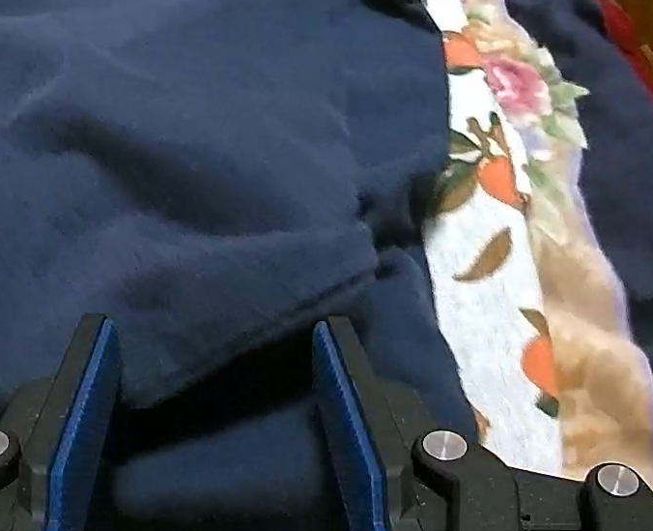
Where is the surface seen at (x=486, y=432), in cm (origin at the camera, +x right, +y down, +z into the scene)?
(4.2, 4.4, 14.8)

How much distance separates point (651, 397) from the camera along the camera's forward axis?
41.9 centimetres

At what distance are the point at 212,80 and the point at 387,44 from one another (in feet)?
0.265

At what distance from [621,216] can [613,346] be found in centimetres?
15.6

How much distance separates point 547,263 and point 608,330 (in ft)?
0.269

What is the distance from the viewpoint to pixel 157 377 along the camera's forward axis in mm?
121

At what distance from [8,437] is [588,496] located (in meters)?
0.083

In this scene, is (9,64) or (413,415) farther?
(9,64)

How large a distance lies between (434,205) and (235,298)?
87 mm

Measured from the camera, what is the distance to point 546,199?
550mm

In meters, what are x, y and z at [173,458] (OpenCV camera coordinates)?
(-0.032, 0.043, 0.124)

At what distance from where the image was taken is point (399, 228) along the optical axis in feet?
0.551

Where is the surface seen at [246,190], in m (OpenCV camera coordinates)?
(-0.019, -0.018, 0.144)

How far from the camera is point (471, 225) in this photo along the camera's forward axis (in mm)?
183

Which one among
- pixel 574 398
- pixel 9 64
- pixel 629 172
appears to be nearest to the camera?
pixel 9 64

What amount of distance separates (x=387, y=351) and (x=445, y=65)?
0.133 m

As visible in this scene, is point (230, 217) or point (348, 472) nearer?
point (348, 472)

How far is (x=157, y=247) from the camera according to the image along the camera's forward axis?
0.444 ft

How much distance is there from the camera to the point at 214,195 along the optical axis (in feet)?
0.470

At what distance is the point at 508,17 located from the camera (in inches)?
29.49

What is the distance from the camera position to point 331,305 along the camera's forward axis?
12.9 centimetres

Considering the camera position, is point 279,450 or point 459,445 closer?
point 459,445

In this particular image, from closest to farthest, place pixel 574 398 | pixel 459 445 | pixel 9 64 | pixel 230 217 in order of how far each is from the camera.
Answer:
pixel 459 445, pixel 230 217, pixel 9 64, pixel 574 398
